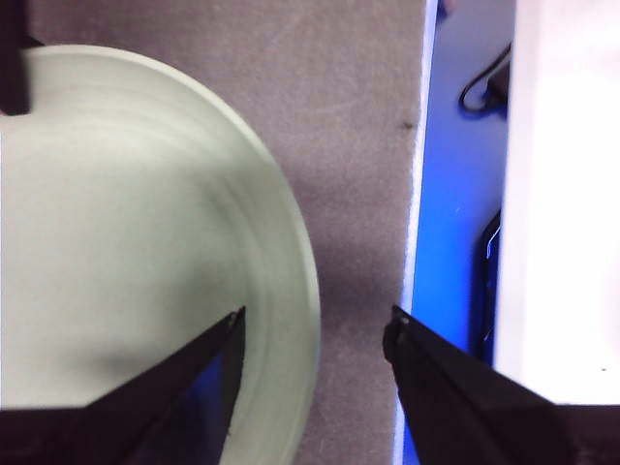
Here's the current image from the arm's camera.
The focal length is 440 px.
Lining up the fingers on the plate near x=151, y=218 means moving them 0.076 m left and 0.007 m up.
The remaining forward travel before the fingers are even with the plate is 0.077 m.
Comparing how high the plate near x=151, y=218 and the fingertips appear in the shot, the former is higher.
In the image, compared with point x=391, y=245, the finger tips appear lower.
